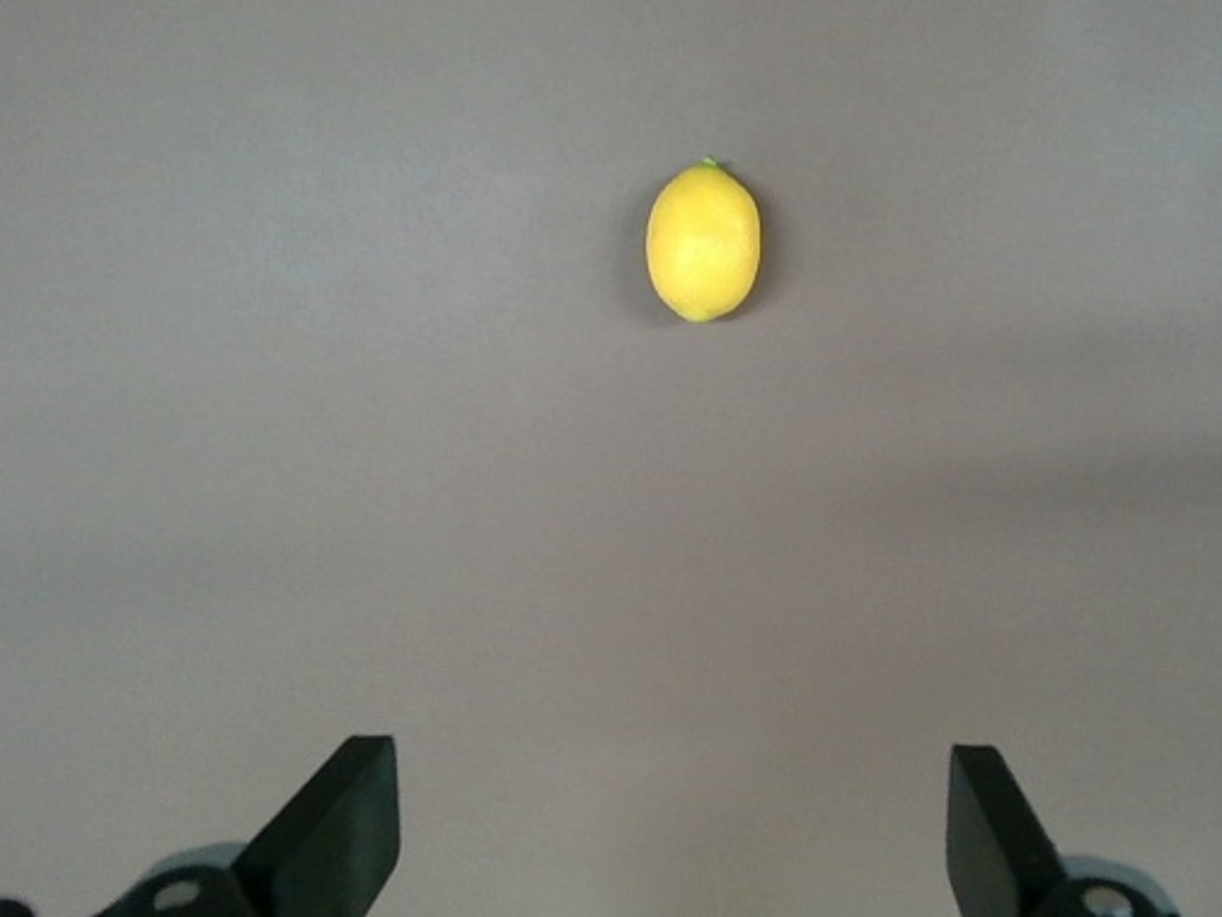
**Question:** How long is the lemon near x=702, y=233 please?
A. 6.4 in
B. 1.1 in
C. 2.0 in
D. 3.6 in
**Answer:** D

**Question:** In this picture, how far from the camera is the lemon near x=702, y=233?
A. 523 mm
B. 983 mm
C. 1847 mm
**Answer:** A

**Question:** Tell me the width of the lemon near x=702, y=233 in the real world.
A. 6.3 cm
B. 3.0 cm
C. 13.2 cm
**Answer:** A

